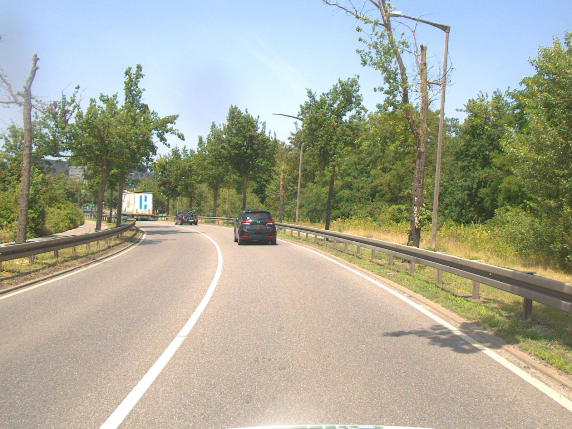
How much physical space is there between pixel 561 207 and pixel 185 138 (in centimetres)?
2519

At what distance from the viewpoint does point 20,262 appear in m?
15.0

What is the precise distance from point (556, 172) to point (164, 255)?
43.8ft

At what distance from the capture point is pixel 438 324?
26.2 ft

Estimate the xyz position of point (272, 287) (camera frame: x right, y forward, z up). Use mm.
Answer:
(-270, 12176, -1466)

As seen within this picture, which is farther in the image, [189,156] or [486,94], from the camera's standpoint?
[189,156]

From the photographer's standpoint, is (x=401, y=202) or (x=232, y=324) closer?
(x=232, y=324)

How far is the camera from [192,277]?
1412 centimetres

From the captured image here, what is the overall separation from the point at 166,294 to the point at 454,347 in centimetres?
622

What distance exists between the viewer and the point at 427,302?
9855 millimetres

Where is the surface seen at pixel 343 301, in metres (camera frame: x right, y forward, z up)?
(1.02, 10.17, -1.47)

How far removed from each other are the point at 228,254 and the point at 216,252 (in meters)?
1.08

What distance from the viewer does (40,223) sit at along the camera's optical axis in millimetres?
27521

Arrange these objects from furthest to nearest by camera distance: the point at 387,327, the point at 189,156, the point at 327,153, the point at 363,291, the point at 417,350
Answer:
1. the point at 189,156
2. the point at 327,153
3. the point at 363,291
4. the point at 387,327
5. the point at 417,350

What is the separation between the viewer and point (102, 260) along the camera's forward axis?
60.6 ft

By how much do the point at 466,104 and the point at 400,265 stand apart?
28390 millimetres

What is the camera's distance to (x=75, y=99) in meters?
24.7

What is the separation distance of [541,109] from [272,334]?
12782mm

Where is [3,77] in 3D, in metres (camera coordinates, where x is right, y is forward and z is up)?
(-7.89, 16.39, 3.65)

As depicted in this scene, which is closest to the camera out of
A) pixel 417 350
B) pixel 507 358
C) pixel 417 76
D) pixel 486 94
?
pixel 507 358

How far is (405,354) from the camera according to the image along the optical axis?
6.43 meters

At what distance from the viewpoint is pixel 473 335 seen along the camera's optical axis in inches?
292

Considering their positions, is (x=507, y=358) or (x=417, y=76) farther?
(x=417, y=76)
